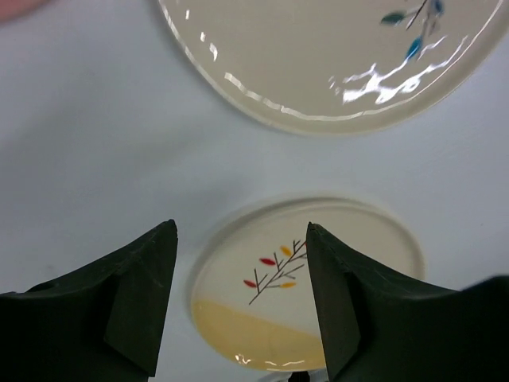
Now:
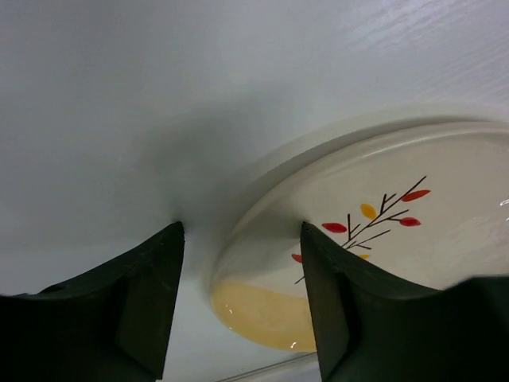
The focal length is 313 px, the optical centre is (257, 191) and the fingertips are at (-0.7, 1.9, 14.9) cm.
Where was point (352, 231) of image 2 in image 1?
[279, 264]
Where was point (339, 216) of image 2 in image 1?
[269, 253]
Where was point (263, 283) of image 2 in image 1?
[226, 301]
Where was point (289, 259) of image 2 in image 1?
[243, 284]
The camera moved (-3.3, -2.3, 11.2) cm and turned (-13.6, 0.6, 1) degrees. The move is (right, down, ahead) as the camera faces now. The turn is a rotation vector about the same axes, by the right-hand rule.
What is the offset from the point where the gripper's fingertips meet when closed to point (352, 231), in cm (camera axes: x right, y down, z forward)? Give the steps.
In image 1: (279, 264)
Lens distortion: small
Corrected for the turn = (279, 264) rotated by (13.6, -0.6, -1) degrees = (276, 188)
Parallax in x = 276 − 352 = -76 px
Pixels from centre = 276 − 257 = 19 px
Depth = (focal length × move right − pixels from centre × move ahead) / parallax = (313 × (-3.3) − 19 × 11.2) / (-76) = (-1032.9 − 212.8) / (-76) = -1245.7 / (-76) = 16.4 cm
Right of the camera = (x − centre x) × depth / focal length = (352 − 257) × 16.4 / 313 = 5.0 cm
Down from the camera = (y − centre y) × depth / focal length = (231 − 191) × 16.4 / 313 = 2.1 cm
From the fingertips = (right, down, depth) − fingertips = (5.0, 2.1, 16.4) − (-0.7, 1.9, 14.9) = (5.7, 0.2, 1.5) cm
Between the fingers? no
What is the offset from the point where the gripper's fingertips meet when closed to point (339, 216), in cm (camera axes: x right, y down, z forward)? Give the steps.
In image 1: (269, 253)
Lens distortion: small
Corrected for the turn = (269, 253) rotated by (13.6, -0.6, -1) degrees = (266, 178)
Parallax in x = 266 − 339 = -73 px
Pixels from centre = 266 − 257 = 9 px
Depth = (focal length × move right − pixels from centre × move ahead) / parallax = (313 × (-3.3) − 9 × 11.2) / (-73) = (-1032.9 − 100.8) / (-73) = -1133.7 / (-73) = 15.5 cm
Right of the camera = (x − centre x) × depth / focal length = (339 − 257) × 15.5 / 313 = 4.1 cm
Down from the camera = (y − centre y) × depth / focal length = (216 − 191) × 15.5 / 313 = 1.2 cm
From the fingertips = (right, down, depth) − fingertips = (4.1, 1.2, 15.5) − (-0.7, 1.9, 14.9) = (4.8, -0.7, 0.6) cm
Between the fingers? maybe
